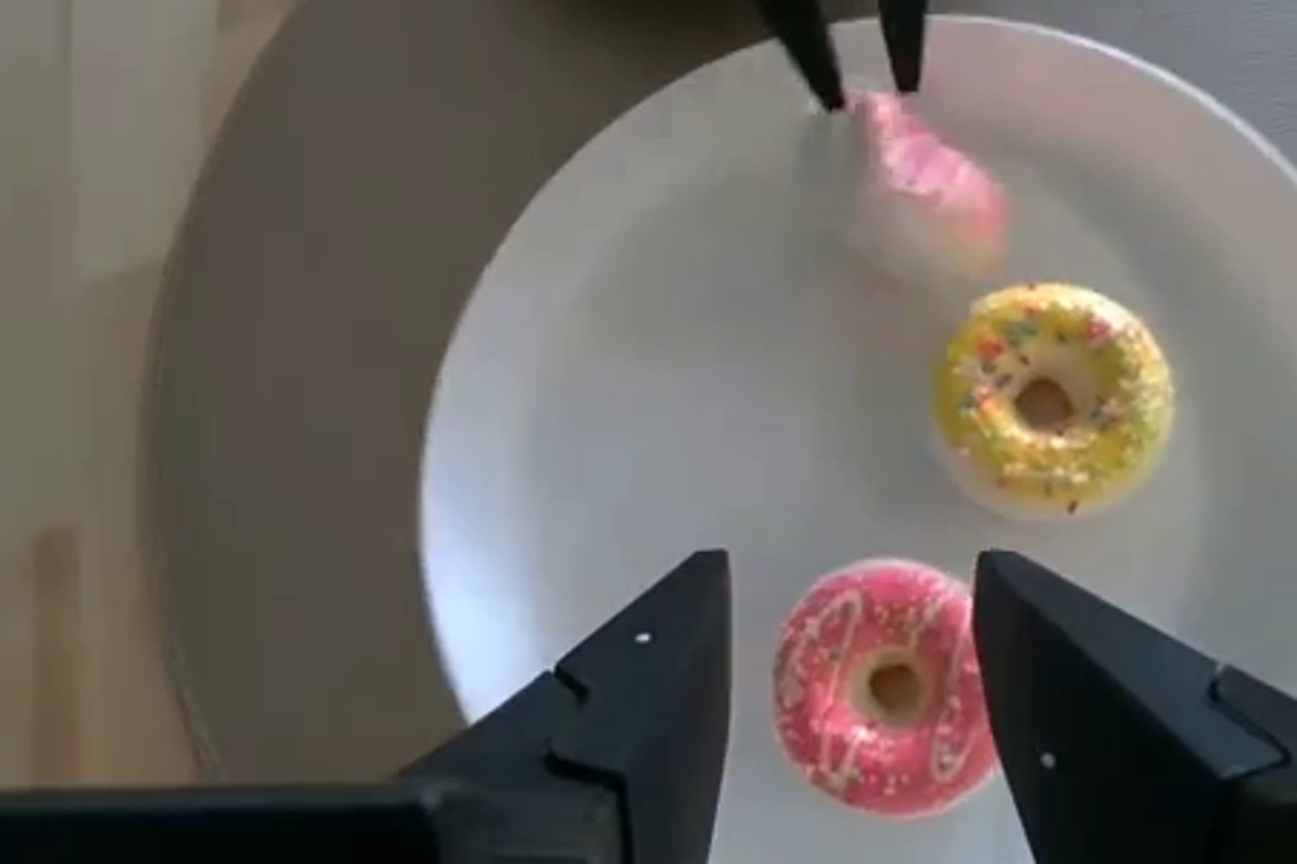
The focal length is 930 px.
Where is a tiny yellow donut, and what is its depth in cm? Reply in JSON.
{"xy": [1054, 377], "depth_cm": 18.0}
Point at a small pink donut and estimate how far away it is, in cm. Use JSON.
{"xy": [882, 698], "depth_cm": 17.1}
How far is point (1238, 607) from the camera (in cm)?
17.2
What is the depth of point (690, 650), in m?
0.080
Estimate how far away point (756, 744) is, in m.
0.183
